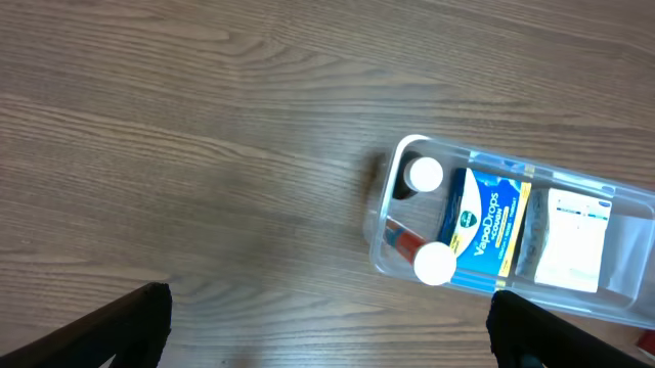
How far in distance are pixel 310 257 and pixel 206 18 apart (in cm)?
29.9

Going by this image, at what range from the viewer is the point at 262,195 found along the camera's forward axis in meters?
0.387

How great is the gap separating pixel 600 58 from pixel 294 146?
16.07 inches

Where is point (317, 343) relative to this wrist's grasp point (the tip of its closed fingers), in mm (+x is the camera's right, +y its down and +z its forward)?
(-14, 158, 303)

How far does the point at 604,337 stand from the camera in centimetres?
43.6

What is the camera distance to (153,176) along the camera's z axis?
0.374 metres

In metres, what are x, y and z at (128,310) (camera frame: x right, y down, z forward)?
(-0.047, 0.029, 0.076)

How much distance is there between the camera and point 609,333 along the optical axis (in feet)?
1.433

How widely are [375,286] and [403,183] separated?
159 millimetres

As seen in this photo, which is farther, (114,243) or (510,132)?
(510,132)

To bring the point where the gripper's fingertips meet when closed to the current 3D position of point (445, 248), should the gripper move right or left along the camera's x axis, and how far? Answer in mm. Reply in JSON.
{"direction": "right", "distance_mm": 92}

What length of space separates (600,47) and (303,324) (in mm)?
512

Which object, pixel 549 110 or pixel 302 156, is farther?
pixel 549 110

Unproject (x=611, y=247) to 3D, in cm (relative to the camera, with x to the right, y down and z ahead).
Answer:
(36.9, 8.2, 43.1)

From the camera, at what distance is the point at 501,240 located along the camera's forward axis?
1.235 ft

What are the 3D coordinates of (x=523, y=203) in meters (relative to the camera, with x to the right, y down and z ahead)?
(0.221, 0.022, 0.377)

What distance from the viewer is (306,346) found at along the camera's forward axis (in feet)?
1.302

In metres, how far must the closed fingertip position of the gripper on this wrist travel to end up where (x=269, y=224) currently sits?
0.302

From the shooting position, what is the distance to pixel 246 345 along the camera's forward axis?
39.0 centimetres

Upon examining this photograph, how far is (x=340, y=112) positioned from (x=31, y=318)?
0.417 meters

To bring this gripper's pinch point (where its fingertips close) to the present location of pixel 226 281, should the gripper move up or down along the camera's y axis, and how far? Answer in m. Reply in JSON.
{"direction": "down", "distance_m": 0.079}

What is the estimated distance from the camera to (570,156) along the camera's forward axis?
1.385ft

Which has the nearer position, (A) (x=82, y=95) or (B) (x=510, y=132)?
(A) (x=82, y=95)

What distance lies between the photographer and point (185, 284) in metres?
0.381

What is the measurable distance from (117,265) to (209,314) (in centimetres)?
11.7
